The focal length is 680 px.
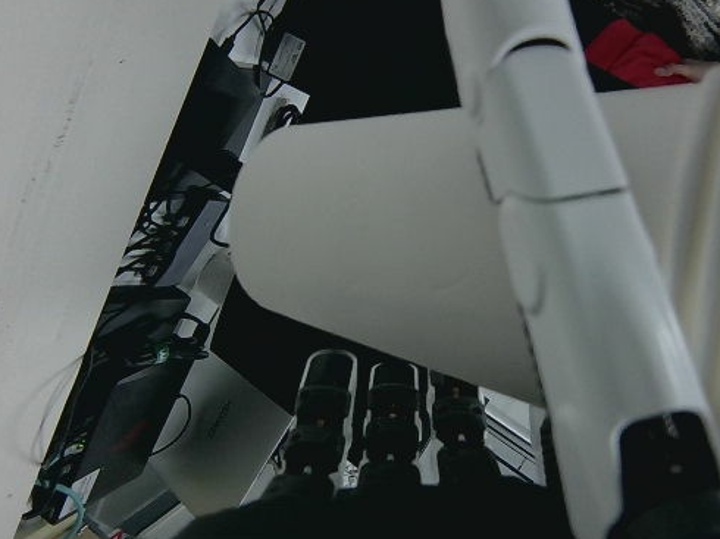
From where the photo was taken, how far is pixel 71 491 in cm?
91.3

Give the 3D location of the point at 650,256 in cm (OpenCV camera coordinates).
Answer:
(3.5, -0.2, 8.1)

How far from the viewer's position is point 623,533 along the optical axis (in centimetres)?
7.4

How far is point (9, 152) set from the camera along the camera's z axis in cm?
49.6

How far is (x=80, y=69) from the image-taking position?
507 mm

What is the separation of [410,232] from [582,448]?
63 mm

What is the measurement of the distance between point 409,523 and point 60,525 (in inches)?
40.19

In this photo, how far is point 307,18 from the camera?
0.795m

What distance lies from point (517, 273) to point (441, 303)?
0.041 meters

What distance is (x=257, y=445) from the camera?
1.089m

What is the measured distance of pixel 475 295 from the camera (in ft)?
0.413

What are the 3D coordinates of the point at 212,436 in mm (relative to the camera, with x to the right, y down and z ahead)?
(-243, 276, 1128)

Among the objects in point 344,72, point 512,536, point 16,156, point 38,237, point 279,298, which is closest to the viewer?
point 512,536

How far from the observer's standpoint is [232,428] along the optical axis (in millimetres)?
1110

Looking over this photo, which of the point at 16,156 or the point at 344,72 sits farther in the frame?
the point at 344,72

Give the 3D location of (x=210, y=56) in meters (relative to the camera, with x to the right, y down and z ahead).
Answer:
(-0.147, -0.211, 0.690)

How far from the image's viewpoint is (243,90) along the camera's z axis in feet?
2.520

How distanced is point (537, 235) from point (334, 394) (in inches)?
4.03

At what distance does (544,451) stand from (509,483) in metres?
0.020

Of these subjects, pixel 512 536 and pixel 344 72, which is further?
pixel 344 72

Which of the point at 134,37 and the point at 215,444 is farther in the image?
the point at 215,444

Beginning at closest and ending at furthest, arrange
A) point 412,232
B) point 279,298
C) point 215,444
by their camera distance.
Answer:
point 412,232 < point 279,298 < point 215,444
